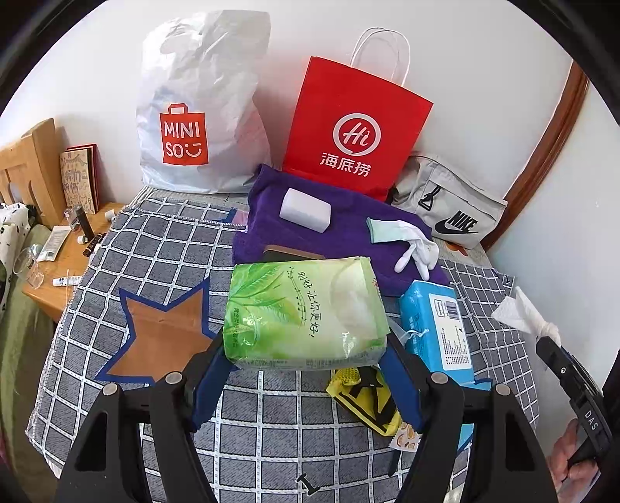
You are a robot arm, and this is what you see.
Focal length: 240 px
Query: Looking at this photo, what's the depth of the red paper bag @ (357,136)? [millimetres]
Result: 368 mm.
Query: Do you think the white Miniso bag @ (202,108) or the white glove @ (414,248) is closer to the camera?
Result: The white Miniso bag.
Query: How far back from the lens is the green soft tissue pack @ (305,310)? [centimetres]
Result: 10.8 cm.
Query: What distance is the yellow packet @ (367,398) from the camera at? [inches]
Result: 9.4 in.
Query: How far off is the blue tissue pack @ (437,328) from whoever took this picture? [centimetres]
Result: 27.8 cm.
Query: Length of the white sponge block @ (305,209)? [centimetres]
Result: 8.4 cm.
